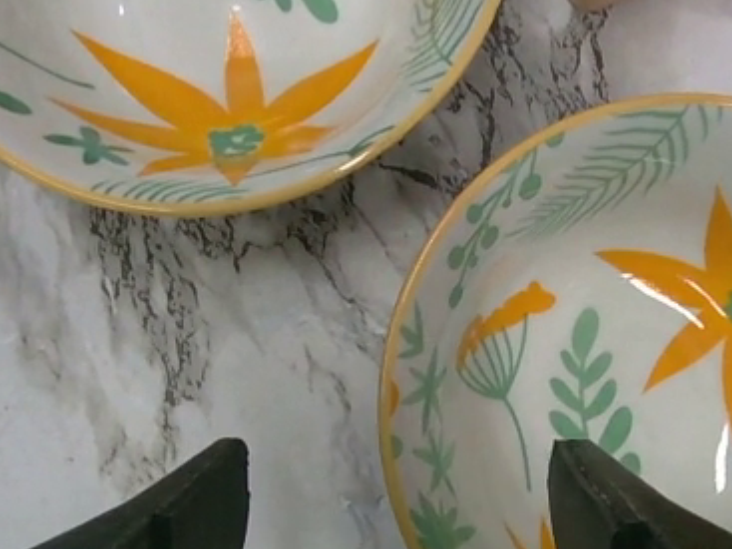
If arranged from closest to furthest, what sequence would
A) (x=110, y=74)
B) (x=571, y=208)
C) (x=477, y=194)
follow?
1. (x=477, y=194)
2. (x=571, y=208)
3. (x=110, y=74)

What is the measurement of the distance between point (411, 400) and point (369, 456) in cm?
5.3

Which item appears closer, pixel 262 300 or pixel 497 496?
pixel 497 496

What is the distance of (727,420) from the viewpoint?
0.602ft

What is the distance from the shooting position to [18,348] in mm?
202

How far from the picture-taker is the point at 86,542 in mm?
94

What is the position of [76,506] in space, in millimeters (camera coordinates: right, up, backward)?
(-72, -58, -198)

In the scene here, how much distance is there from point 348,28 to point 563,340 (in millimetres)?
91

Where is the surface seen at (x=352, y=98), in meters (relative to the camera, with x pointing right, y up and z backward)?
(-0.003, 0.040, -0.188)

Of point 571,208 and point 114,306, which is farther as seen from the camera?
point 114,306

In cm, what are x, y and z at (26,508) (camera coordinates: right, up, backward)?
(-8.5, -5.8, -19.8)

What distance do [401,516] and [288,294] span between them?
7.6 centimetres

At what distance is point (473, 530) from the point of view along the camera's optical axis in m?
0.157

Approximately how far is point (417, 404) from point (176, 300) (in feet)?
0.261

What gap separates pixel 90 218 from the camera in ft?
0.672

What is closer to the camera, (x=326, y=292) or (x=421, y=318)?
(x=421, y=318)

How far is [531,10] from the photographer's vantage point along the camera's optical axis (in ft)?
0.681

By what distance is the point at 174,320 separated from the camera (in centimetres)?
20.2

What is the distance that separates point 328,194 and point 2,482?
0.356ft

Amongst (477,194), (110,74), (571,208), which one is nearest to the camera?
(477,194)

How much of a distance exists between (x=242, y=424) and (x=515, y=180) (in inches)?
3.73

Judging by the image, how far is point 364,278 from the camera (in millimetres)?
201

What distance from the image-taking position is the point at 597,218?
0.177 m
